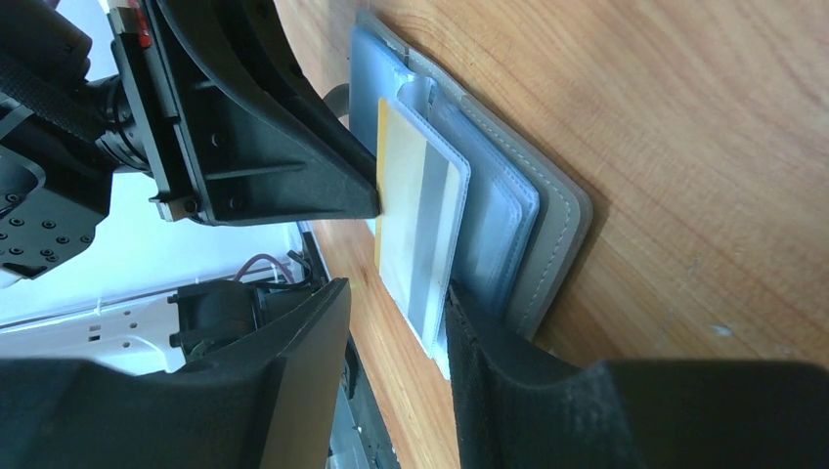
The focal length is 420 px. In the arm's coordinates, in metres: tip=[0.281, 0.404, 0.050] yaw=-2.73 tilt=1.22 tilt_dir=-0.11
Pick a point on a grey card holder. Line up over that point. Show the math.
Grey card holder: pixel (565, 209)
Spot straight below the gripper: (425, 280)
Offset right in the image ≈ 0.053 m
Offset up in the image ≈ 0.044 m
Image right, in the arm's axes = (cos(yaw), sin(yaw)) = (cos(-2.73), sin(-2.73)) = (-0.916, -0.400)
Image up, in the arm's axes = (-sin(yaw), cos(yaw)) = (0.400, -0.916)
Move = offset right × image right + offset up × image up = 0.053 × (-0.916, -0.400) + 0.044 × (0.400, -0.916) = (-0.031, -0.062) m
Target = tip + move = (0.281, 0.404) + (-0.031, -0.062) = (0.250, 0.342) m
Distance to move = √((-0.031)² + (-0.062)²) = 0.069 m
Lined up already (within 0.02 m)? 0.069 ≥ 0.02, so no
